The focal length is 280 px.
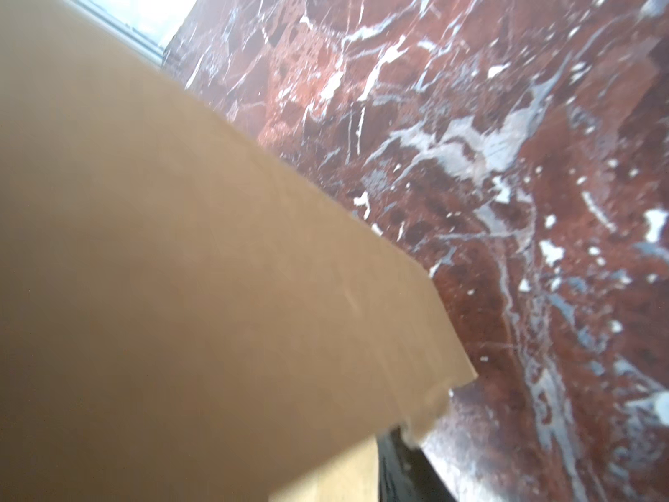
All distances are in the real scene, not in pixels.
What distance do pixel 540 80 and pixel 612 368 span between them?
0.364ft

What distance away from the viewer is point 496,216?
0.428 ft

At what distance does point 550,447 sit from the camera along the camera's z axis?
0.10 metres

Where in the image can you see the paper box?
(147, 283)

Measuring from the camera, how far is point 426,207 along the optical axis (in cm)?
15.2

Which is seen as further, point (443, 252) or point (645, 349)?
point (443, 252)

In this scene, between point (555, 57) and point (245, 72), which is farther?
point (245, 72)

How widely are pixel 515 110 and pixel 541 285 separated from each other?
0.07m

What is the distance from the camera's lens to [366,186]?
0.18m

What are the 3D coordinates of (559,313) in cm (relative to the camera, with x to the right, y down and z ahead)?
(8.4, 2.2, 11.0)

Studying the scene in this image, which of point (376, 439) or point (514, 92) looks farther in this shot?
point (514, 92)

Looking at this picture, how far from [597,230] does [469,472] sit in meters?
0.10

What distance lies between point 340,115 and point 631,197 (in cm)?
16.2

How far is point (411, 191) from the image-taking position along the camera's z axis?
16.0cm

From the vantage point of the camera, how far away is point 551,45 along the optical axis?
12.9 centimetres

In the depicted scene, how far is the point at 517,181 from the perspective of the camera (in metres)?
0.13

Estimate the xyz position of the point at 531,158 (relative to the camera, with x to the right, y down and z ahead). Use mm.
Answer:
(84, -37, 126)

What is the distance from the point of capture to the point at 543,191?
12.1cm
